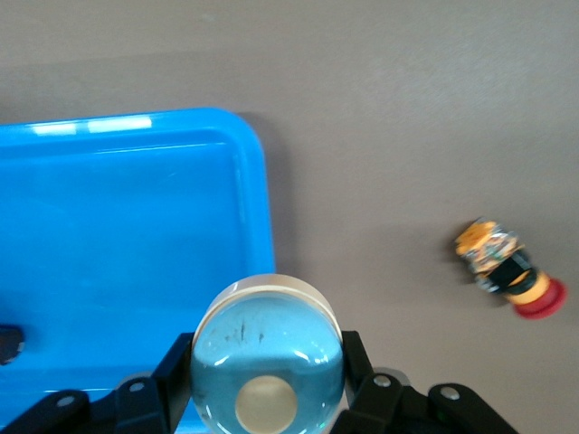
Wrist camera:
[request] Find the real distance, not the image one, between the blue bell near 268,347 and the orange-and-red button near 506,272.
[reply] 209 millimeters.
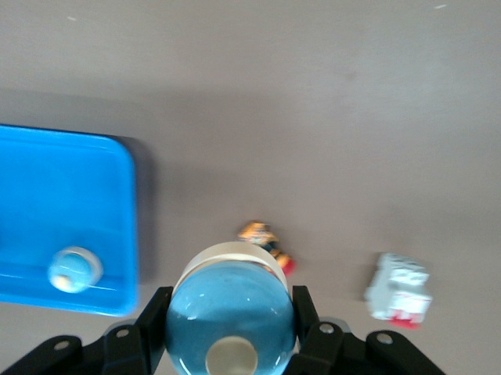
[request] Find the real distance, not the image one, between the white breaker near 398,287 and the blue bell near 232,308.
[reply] 309 millimeters.
